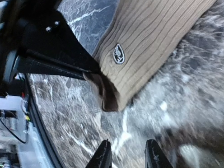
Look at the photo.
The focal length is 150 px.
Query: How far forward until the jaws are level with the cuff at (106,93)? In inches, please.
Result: 2.0
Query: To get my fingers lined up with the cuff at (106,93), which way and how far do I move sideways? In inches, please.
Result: left: 0.8
